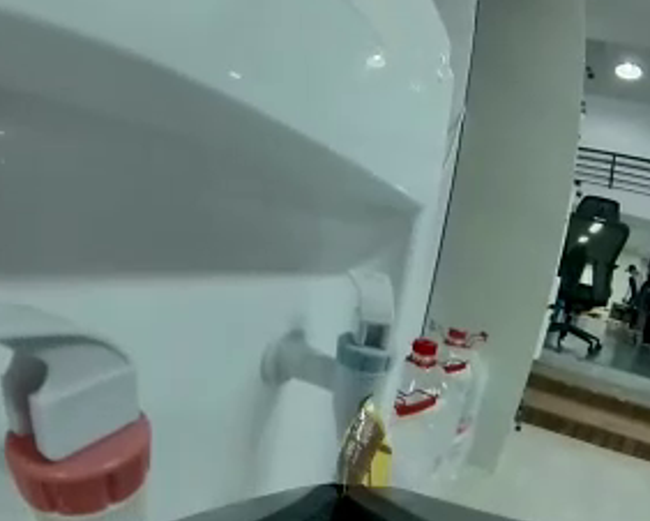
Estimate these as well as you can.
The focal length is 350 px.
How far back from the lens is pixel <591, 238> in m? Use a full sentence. Seen from the camera, pixel <591, 238> lies at a depth of 2.49 m.
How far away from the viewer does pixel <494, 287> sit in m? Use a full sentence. Measured from the camera, pixel <494, 287> is 1.20 m away.
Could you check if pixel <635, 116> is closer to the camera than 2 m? no
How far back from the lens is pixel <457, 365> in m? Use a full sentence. From where the picture was taken, pixel <457, 365> is about 0.79 m away.
